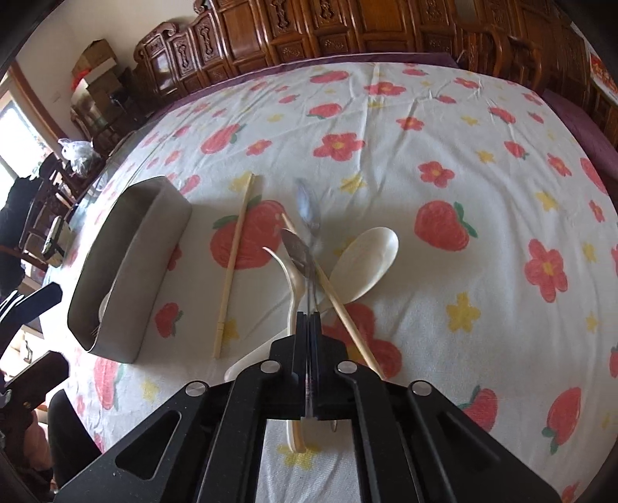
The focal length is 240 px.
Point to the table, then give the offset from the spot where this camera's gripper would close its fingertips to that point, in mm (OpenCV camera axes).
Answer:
[444, 194], offset (120, -95, 50)

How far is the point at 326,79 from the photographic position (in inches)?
14.15

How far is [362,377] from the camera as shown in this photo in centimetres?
7.3

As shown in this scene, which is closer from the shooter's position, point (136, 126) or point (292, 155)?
point (292, 155)

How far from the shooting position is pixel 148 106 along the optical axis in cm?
126.0

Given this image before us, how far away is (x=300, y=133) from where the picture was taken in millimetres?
274

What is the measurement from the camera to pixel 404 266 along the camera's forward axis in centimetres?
16.0

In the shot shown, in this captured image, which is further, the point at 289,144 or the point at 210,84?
the point at 210,84

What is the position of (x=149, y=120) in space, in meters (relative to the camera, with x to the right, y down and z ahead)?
(-1.084, -0.962, 1.147)

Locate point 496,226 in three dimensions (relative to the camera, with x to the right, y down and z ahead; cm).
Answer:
(15.8, -2.9, 15.1)

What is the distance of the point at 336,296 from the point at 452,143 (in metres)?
0.21

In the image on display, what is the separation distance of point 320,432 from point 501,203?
23.5cm

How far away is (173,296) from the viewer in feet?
0.67

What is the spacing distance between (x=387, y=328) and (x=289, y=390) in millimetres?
93

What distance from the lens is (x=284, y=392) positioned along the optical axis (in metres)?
0.07

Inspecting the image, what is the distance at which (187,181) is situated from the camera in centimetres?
29.7

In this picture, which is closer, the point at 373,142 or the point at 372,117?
the point at 373,142

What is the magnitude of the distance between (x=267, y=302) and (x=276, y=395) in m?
0.11
